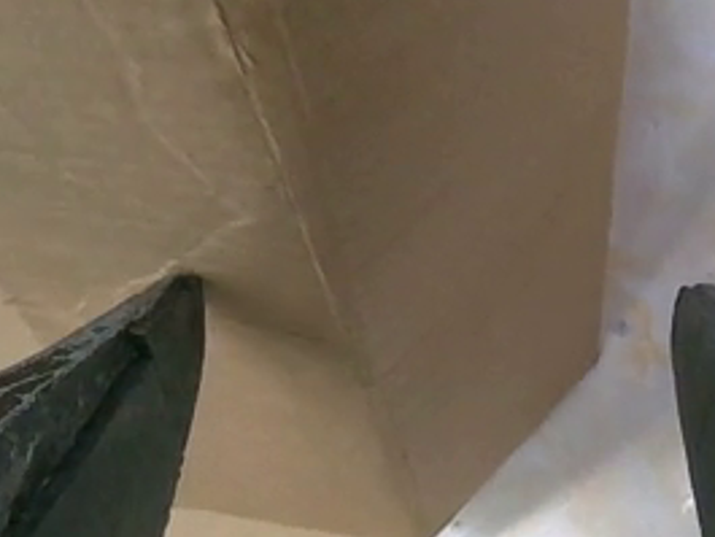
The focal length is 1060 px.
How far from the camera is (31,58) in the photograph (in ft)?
0.367

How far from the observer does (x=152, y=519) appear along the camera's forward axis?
0.434ft

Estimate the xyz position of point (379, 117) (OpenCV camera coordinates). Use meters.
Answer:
(0.003, -0.018, 0.123)

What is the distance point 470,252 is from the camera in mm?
165

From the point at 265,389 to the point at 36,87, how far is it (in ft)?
0.256

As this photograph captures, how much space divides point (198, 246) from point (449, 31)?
4.4cm

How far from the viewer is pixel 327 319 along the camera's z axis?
0.149 metres

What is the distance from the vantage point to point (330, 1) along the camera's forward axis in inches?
4.10

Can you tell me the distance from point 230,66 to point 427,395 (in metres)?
0.098

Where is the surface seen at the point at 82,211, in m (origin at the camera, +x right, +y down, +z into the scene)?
(-0.036, -0.008, 0.142)

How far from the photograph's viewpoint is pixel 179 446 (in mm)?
145

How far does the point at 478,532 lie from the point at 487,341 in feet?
0.282

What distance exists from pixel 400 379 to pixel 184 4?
0.092 m

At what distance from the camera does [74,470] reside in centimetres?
10.4

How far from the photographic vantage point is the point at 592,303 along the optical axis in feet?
0.748

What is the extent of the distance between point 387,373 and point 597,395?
0.103 meters

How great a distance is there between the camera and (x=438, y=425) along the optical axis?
0.201 metres

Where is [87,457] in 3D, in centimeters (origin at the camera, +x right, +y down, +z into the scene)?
(-2.6, 1.8, 10.8)
